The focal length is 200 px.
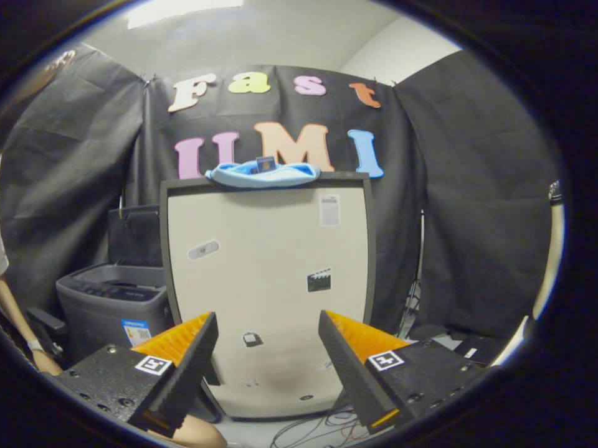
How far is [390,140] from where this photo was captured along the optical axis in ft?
3.074

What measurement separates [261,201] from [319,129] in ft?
2.378

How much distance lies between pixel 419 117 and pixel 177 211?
4.339 ft

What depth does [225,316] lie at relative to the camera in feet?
0.915

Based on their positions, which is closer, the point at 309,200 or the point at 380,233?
the point at 309,200

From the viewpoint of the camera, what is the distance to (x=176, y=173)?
756 millimetres

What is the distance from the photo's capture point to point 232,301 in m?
0.283

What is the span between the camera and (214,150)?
0.769 m

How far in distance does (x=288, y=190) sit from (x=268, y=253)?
11.6 centimetres

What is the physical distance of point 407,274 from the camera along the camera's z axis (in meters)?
0.962

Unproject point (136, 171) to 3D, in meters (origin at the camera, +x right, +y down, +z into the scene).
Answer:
(-0.707, -0.284, 0.665)

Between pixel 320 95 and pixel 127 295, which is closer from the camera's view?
pixel 127 295

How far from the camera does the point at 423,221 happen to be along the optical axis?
39.70 inches

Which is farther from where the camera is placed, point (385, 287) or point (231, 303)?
point (385, 287)

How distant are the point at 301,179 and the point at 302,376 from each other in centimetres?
42.4

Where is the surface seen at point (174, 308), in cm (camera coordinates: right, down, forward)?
(-19.9, 15.9, 26.1)

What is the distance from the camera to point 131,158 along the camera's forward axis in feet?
2.151

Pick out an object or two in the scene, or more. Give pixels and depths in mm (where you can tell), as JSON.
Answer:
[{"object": "pale floor", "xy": [254, 432]}, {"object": "grey printer", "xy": [113, 305], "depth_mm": 212}, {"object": "washing machine", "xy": [266, 298], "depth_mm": 295}]
